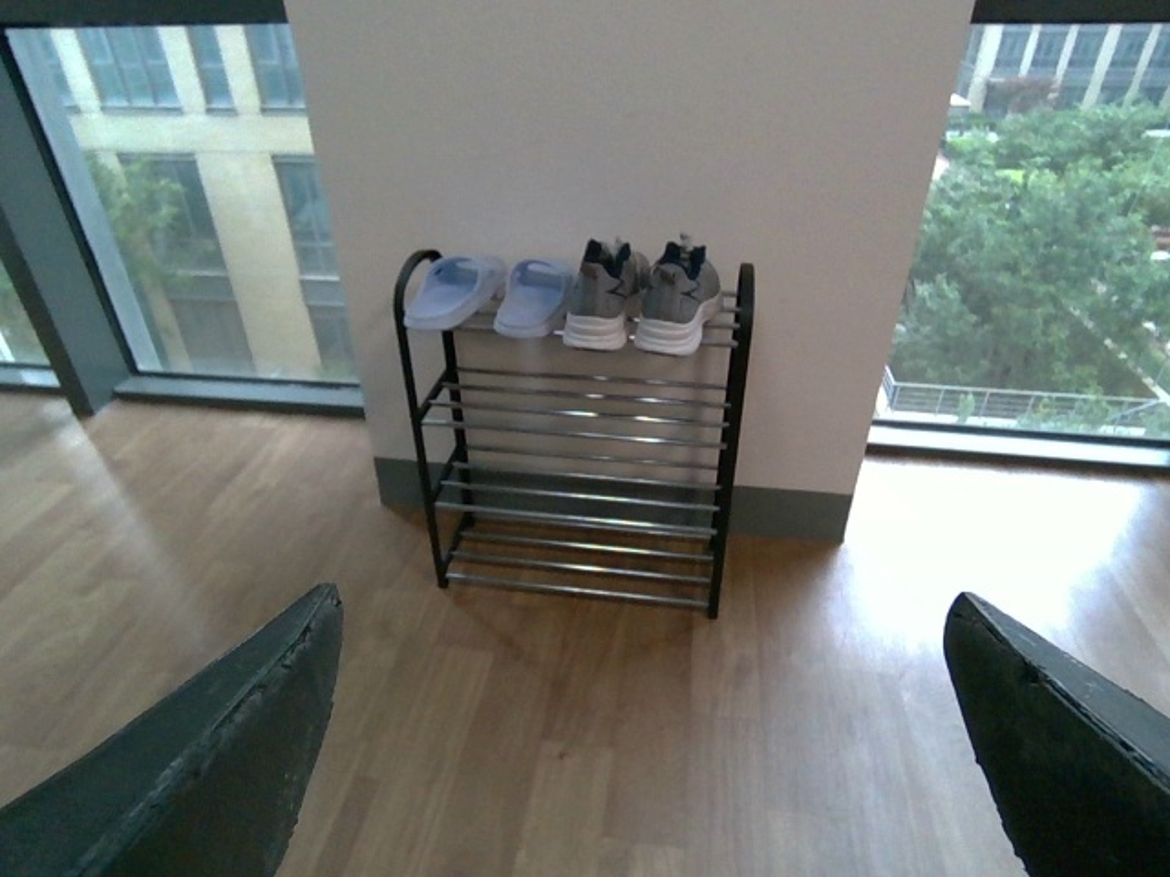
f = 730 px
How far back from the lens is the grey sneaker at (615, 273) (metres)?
0.993
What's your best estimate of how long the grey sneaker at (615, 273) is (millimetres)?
154
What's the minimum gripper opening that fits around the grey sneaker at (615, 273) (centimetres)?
7.9
